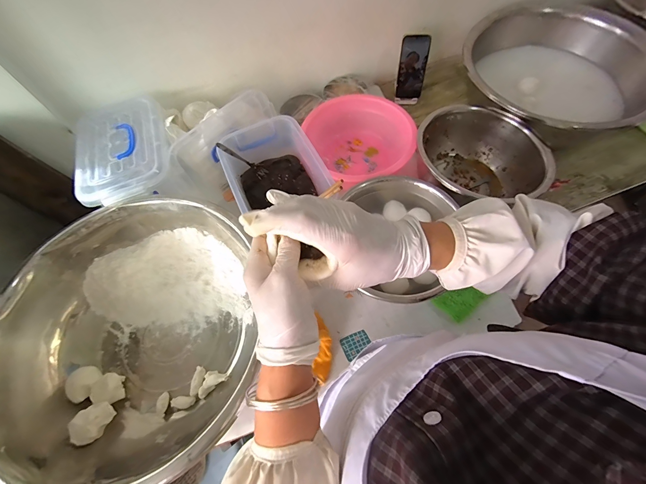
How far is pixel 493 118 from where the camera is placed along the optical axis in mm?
697

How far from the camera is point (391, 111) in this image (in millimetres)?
730

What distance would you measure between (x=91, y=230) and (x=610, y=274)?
2.545ft

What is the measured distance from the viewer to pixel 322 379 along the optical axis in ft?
1.765

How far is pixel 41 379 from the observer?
509 millimetres

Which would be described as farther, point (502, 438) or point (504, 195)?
point (504, 195)

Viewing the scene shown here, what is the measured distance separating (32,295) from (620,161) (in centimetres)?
137.6

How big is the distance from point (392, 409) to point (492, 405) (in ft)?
0.225

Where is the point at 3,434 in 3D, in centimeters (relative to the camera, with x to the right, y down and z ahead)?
(-47.9, 28.9, 43.5)

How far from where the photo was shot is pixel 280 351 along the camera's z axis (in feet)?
0.733

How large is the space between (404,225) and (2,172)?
3.005 feet

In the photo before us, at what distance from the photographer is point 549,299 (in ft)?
0.920

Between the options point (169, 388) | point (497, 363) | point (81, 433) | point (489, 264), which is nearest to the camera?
point (497, 363)

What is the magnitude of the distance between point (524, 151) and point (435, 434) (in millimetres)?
737

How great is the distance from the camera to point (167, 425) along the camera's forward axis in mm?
535

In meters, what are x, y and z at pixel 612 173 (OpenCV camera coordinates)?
(0.748, -0.176, 0.752)

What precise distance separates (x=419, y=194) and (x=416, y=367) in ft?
1.449

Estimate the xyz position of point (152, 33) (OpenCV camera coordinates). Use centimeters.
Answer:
(-38.7, -47.2, 65.9)

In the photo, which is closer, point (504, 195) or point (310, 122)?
point (504, 195)

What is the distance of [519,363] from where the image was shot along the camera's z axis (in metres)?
0.200

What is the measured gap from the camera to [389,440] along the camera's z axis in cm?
19.5

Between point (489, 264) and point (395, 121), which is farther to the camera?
point (395, 121)

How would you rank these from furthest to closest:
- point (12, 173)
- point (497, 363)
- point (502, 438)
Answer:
point (12, 173) → point (497, 363) → point (502, 438)
